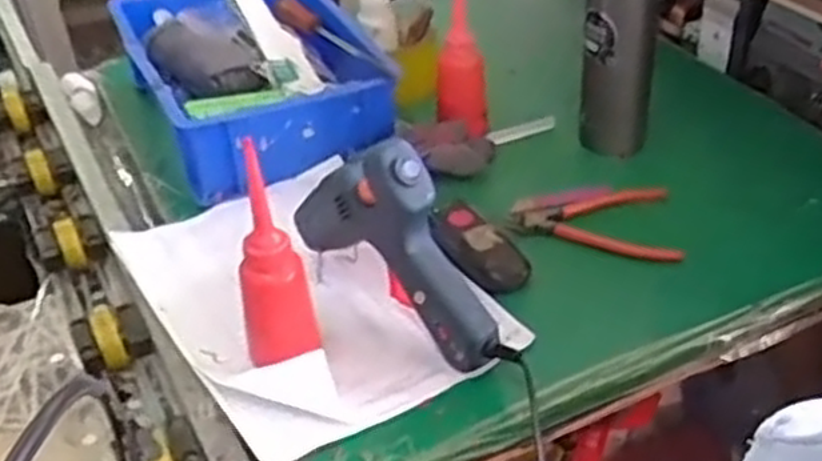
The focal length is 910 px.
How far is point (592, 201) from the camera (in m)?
0.76
